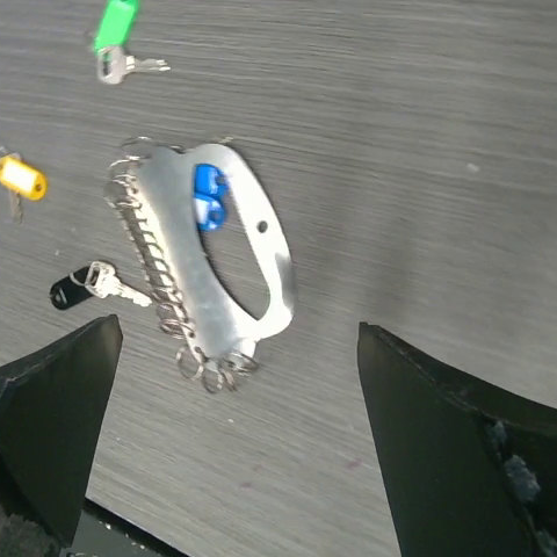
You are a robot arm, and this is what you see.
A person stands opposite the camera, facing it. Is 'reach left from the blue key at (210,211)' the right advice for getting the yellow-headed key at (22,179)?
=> No.
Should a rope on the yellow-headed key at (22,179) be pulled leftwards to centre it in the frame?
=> No.
